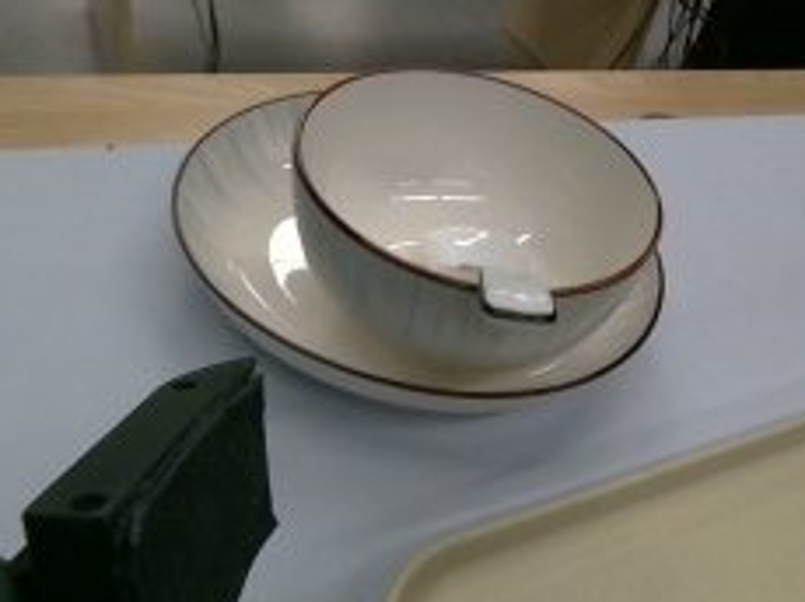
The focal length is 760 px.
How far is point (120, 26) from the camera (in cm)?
127.7
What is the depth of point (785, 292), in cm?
36.0
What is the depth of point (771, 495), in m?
0.261
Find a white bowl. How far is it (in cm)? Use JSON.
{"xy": [477, 204], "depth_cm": 27.7}
